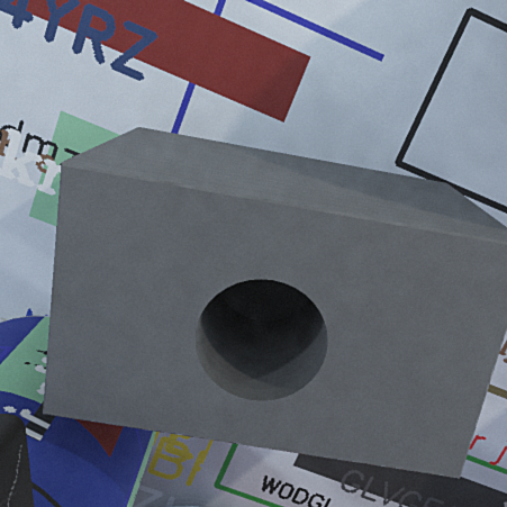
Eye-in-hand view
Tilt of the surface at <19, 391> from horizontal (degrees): 90
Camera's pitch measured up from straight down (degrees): 17
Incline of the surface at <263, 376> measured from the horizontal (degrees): 90
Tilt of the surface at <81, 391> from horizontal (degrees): 0
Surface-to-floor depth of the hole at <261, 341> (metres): 0.041
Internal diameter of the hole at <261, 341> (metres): 0.026
